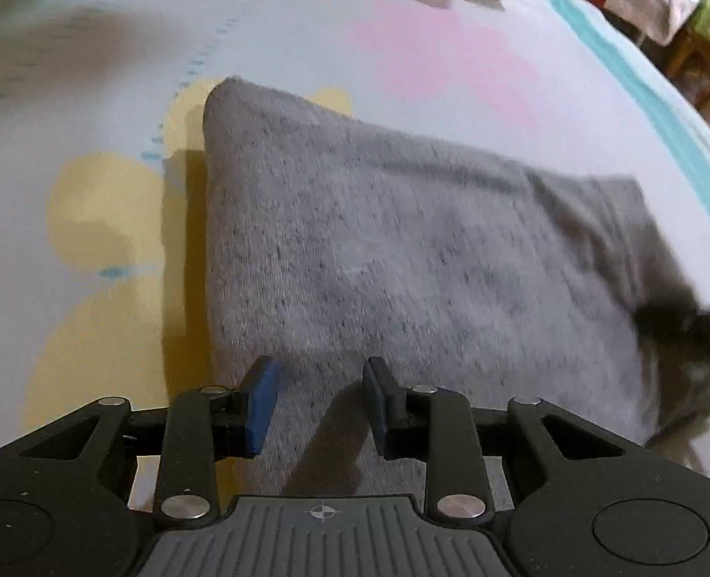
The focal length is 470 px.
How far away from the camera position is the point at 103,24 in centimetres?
34.2

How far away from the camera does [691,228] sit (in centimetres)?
33.5

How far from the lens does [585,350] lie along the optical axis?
7.33 inches

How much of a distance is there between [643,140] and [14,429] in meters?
0.57

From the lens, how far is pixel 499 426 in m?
0.10

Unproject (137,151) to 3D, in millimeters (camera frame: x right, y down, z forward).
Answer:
(-124, -78, 243)

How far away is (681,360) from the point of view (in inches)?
7.79

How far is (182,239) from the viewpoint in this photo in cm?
21.2

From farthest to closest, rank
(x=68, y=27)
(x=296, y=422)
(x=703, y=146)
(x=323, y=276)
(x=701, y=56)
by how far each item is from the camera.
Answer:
(x=701, y=56), (x=703, y=146), (x=68, y=27), (x=323, y=276), (x=296, y=422)

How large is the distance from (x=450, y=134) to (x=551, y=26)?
1.770ft

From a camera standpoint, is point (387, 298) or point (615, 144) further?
point (615, 144)

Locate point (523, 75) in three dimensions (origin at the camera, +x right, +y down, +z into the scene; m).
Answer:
(0.184, -0.224, 0.446)

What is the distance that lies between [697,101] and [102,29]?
2208mm

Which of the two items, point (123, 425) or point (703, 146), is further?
point (703, 146)

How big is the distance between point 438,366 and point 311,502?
100mm

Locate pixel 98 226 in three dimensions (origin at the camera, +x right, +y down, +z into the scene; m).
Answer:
(-0.124, -0.029, 0.202)

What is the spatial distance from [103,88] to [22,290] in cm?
18.0

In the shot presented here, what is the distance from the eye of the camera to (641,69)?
661mm

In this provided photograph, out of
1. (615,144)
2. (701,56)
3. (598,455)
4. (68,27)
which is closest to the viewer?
(598,455)

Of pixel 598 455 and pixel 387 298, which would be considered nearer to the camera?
pixel 598 455

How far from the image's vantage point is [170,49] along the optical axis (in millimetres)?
327

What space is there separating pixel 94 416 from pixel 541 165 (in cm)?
33.2

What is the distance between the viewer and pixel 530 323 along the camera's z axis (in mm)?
181
